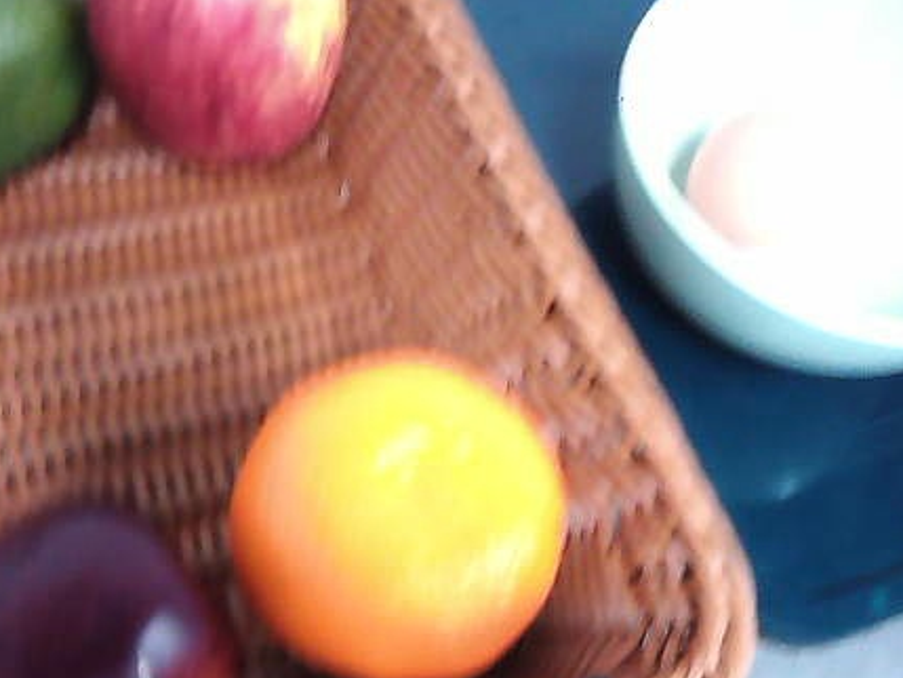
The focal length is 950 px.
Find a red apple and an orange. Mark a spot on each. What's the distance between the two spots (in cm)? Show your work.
Red apple: at (222, 62), depth: about 24.7 cm
Orange: at (400, 497), depth: about 19.8 cm
Offset in the image plane: about 12.0 cm
Depth offset = 24.7 - 19.8 = 4.9 cm
Total distance = sqrt(offset in the image plane^2 + depth offset^2) = sqrt(12.0^2 + 4.9^2) = 13.0 cm
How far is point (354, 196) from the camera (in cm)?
29.6
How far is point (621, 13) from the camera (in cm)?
35.7
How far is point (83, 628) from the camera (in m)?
0.18
